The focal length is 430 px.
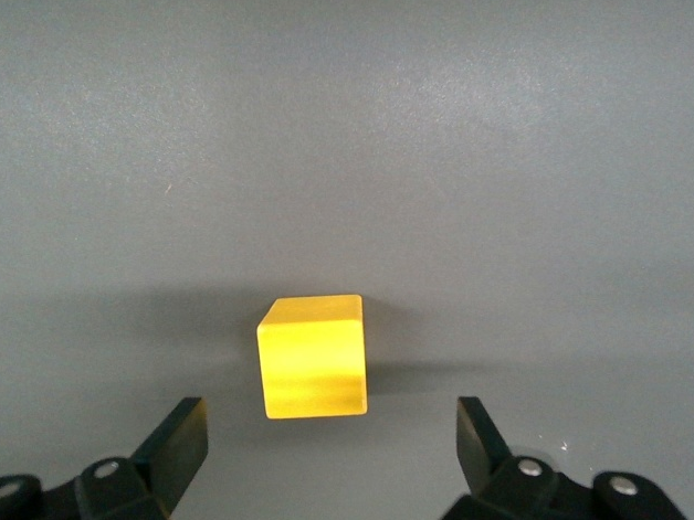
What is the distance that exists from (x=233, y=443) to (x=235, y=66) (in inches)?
8.79

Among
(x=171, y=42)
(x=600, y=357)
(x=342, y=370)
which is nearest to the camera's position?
(x=342, y=370)

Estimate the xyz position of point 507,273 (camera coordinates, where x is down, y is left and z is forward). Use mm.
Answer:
(8, -94, 248)

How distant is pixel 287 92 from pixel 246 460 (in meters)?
0.224

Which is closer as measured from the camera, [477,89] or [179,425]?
[179,425]

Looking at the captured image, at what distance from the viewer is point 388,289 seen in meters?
0.251

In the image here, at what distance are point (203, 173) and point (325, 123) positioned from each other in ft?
0.243

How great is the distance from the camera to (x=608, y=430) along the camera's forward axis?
264mm

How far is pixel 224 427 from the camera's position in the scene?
266 millimetres

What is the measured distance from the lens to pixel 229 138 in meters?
0.238

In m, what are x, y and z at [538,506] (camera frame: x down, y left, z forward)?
(0.053, -0.041, 0.091)

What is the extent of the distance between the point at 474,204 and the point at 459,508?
0.185 metres

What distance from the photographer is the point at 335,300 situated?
0.240m

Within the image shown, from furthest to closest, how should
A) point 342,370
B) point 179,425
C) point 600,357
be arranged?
point 600,357 > point 342,370 > point 179,425

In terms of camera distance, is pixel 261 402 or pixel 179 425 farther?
pixel 261 402

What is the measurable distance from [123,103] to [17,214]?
0.297ft

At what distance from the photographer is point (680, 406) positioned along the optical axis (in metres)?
0.261

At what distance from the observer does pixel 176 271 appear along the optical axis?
0.250 metres

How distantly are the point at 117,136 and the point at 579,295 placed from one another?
0.281 metres

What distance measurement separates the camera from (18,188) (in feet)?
0.798

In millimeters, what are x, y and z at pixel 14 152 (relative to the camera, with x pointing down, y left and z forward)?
(-60, 187, 240)

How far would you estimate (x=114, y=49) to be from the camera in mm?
231

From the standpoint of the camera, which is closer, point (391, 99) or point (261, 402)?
point (391, 99)
